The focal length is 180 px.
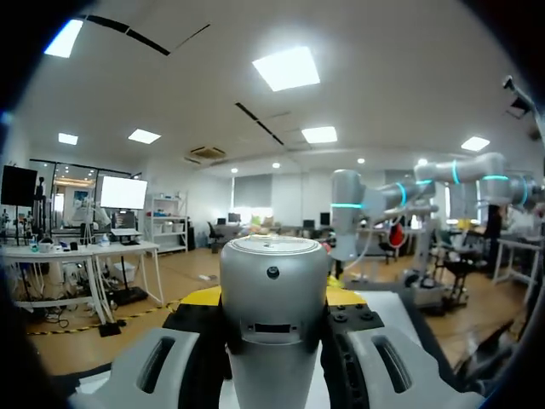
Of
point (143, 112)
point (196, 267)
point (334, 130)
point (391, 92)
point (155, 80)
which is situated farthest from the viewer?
point (196, 267)

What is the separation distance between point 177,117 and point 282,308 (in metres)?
3.197

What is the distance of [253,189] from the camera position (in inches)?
222.52

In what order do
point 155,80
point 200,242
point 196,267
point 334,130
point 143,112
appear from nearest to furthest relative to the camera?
1. point 155,80
2. point 143,112
3. point 334,130
4. point 196,267
5. point 200,242

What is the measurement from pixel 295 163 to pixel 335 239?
444.1 centimetres

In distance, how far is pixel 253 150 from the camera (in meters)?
4.117

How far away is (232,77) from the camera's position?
65.17 inches

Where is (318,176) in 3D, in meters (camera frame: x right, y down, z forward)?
(1.241, -0.998, 5.154)

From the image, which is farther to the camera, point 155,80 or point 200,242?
point 200,242

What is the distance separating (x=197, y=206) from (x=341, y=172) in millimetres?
5411

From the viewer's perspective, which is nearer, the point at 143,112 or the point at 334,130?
the point at 143,112

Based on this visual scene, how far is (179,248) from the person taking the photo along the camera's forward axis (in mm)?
4340

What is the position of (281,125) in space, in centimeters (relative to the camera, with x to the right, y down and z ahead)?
(8.4, -150.2, 294.3)

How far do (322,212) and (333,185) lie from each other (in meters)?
4.635

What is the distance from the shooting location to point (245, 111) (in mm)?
2385

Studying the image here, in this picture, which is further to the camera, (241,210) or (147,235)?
(241,210)

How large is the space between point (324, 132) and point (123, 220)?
3.493m

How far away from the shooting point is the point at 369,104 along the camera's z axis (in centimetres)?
202.0

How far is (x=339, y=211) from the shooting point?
0.534 m

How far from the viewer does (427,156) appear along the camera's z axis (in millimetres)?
3255

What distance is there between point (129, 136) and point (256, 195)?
13.195 ft

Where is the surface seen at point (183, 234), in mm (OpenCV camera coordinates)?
(-2647, 682, 4625)

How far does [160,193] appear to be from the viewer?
4.023 metres
